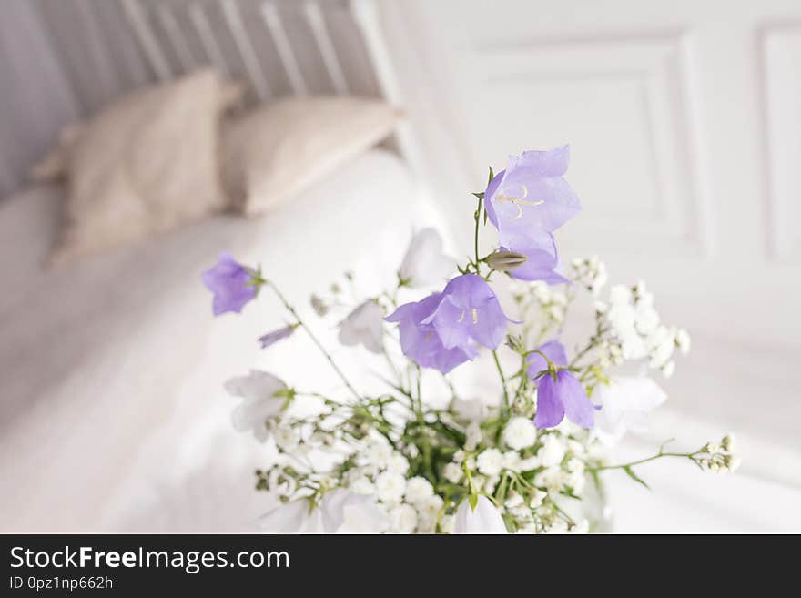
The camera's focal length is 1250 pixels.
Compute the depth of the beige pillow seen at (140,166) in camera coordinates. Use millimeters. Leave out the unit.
2416
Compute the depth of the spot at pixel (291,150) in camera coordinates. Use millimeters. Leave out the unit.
2268
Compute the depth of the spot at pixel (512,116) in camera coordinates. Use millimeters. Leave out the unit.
2222
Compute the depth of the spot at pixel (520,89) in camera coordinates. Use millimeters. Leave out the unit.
2174
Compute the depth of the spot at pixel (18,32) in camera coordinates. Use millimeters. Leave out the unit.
3029
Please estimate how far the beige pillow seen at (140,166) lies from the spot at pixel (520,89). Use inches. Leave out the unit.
29.9
